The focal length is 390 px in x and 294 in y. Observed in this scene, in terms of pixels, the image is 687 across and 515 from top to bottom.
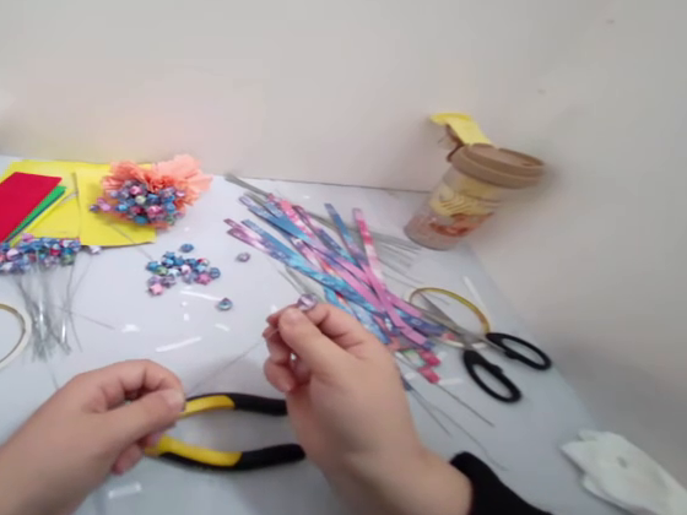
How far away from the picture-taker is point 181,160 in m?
0.467

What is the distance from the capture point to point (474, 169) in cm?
47.9

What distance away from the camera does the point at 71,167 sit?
44.7cm

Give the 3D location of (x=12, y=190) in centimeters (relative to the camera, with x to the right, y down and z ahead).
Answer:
(-39.1, -9.4, 36.8)

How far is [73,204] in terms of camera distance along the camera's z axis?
401 mm

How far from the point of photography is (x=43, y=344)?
294 mm

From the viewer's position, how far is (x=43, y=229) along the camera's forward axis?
1.173ft

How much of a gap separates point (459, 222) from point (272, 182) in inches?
10.24

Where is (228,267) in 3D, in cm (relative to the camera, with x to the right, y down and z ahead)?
(-12.5, 1.8, 43.1)

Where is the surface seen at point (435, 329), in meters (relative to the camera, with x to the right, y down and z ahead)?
(0.079, 0.087, 0.456)

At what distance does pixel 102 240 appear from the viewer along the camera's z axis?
0.382 metres

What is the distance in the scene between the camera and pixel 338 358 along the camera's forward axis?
0.831 ft

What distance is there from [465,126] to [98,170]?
500 mm

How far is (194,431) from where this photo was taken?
309mm
